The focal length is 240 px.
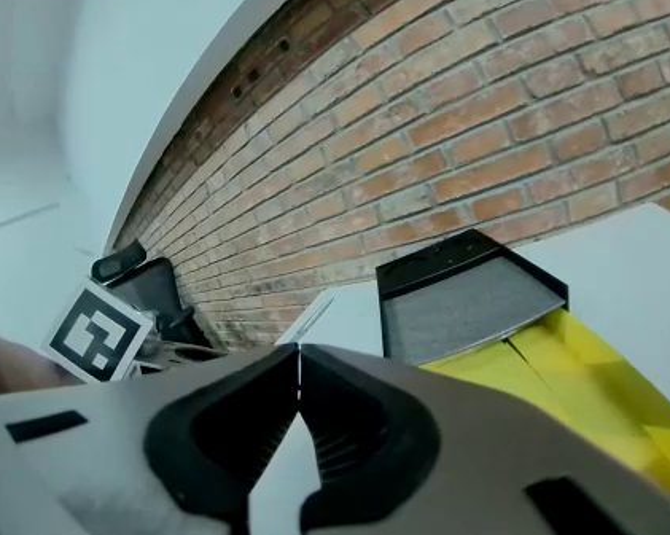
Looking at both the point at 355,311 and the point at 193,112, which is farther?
the point at 193,112

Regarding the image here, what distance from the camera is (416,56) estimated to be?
13.23 inches

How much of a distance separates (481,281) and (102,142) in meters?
1.534

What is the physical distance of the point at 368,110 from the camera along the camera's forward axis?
1.396 ft

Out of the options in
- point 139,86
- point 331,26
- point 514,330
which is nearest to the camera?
point 514,330

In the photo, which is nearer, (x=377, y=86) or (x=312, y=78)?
(x=377, y=86)

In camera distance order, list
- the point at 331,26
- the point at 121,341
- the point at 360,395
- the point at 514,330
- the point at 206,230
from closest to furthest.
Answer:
the point at 360,395, the point at 121,341, the point at 514,330, the point at 331,26, the point at 206,230

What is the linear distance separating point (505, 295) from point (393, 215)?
11.94 inches

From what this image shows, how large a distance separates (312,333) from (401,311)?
236mm

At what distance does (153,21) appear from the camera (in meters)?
0.345

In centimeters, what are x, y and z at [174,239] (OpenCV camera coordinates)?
(-78.8, -11.3, 102.6)

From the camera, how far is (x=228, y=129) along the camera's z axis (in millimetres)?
589

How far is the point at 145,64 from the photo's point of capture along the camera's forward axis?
1.414 feet

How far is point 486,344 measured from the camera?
22.6 centimetres

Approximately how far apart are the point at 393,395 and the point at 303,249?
0.619 meters

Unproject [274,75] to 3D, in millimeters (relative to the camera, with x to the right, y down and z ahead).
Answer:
(-139, -463, 455)

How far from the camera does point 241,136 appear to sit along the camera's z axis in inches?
22.92

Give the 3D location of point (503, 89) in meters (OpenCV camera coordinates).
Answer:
(0.309, -0.291, 0.310)

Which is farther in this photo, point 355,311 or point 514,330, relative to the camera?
point 355,311

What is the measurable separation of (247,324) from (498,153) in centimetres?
104.1

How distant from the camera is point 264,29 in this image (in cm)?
39.5

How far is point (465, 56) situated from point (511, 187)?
25.2 centimetres

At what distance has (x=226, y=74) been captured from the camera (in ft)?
1.630
